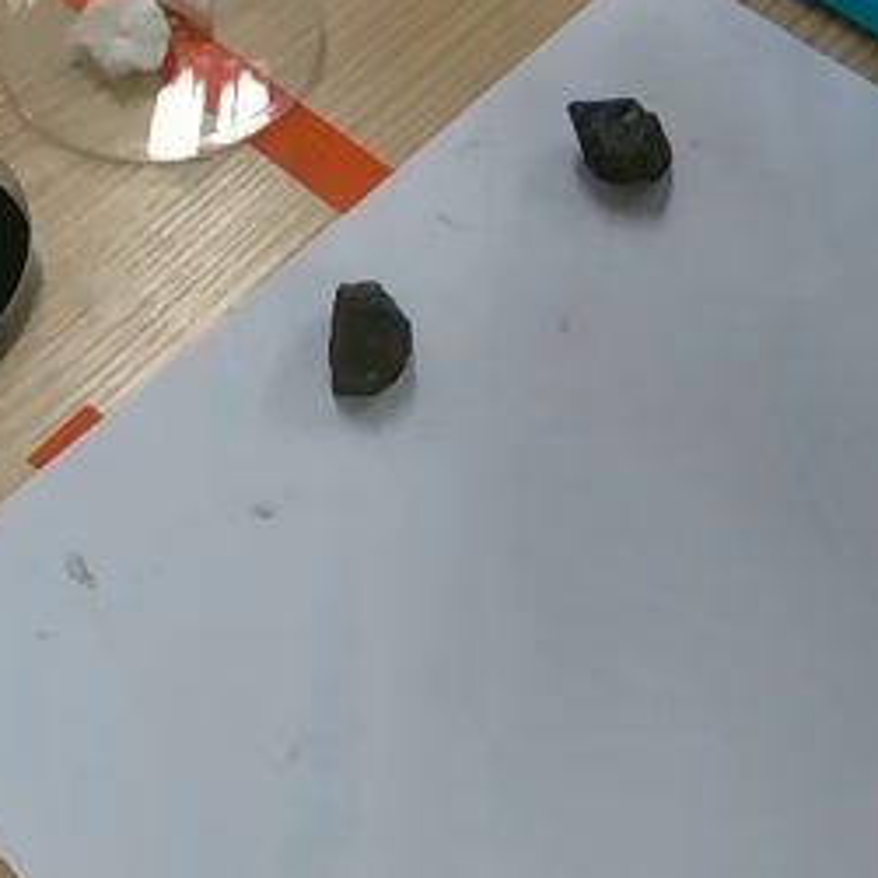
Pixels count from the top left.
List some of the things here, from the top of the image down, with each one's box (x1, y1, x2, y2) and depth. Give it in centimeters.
1. black rock: [567, 98, 672, 185]; 34.7 cm
2. black rock: [329, 280, 413, 399]; 31.7 cm

